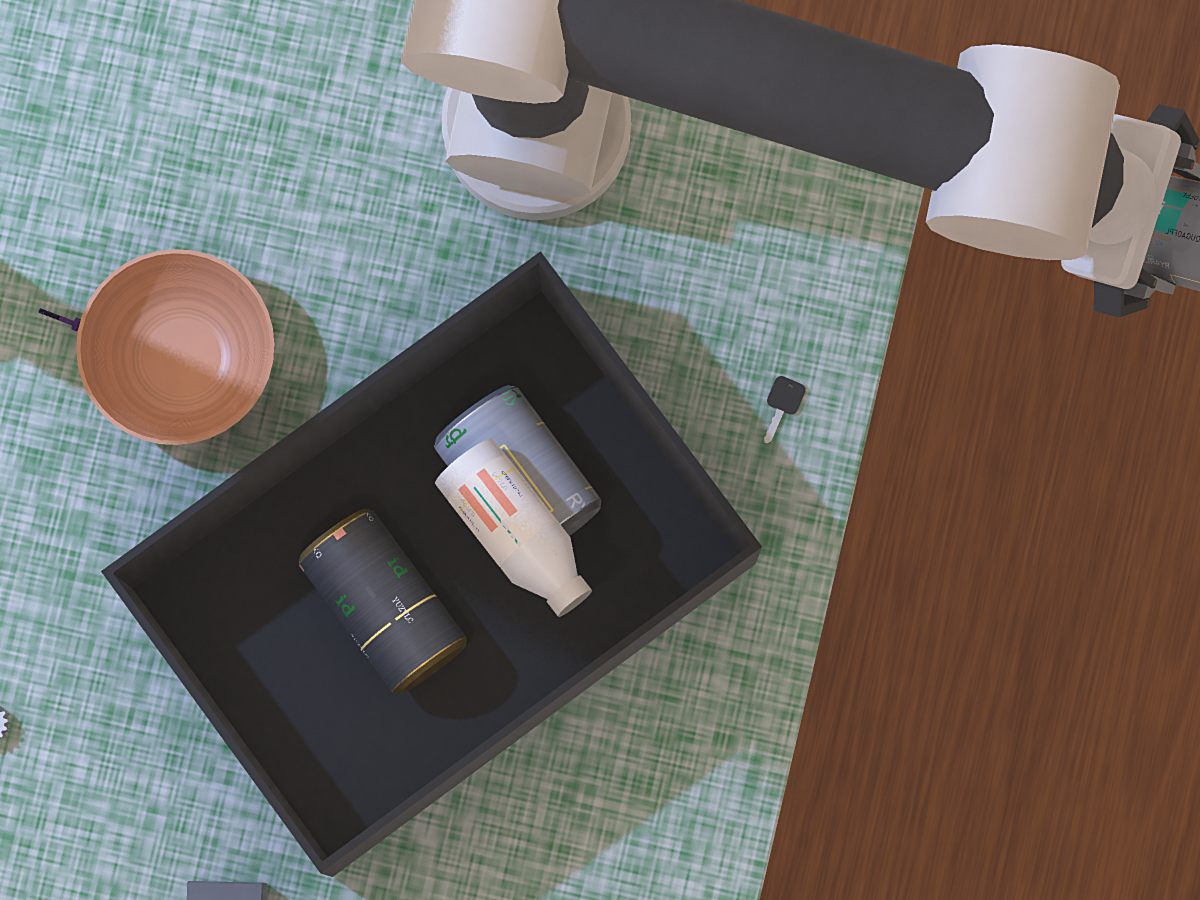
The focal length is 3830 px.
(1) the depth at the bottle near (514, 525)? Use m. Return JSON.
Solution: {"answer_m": 2.66}
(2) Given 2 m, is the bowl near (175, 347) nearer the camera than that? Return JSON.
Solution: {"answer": false}
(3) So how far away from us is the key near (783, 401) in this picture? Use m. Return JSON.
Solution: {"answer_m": 2.80}
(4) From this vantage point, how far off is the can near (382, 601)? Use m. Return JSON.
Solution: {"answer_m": 2.71}
